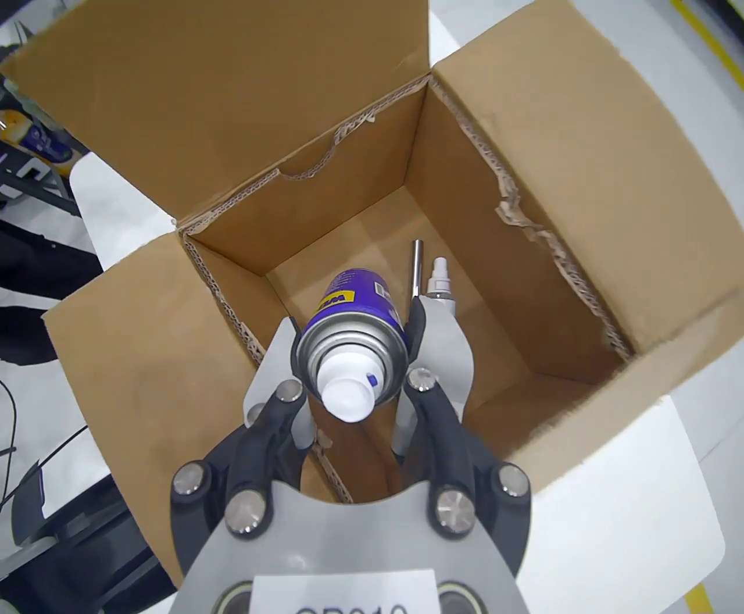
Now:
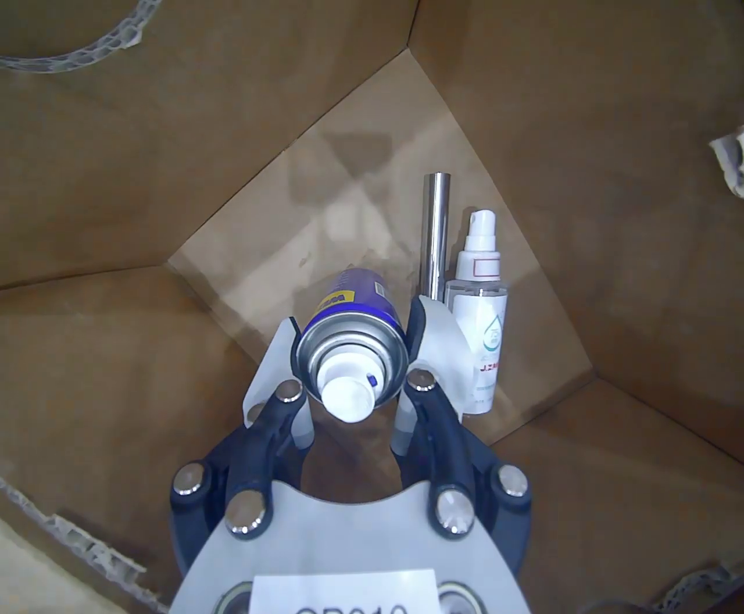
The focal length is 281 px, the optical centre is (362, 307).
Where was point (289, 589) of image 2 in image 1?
on the gripper
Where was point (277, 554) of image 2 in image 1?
on the gripper
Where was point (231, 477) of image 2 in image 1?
on the gripper
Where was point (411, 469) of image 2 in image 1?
on the gripper
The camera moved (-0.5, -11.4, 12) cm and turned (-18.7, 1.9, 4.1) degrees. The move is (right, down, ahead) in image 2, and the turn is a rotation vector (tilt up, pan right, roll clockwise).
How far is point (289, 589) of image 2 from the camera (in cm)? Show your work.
In image 1: it moves with the camera, so can't triangulate
Estimated depth ≈ 5.7 cm
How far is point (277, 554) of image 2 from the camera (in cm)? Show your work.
In image 1: it moves with the camera, so can't triangulate
Estimated depth ≈ 6.1 cm
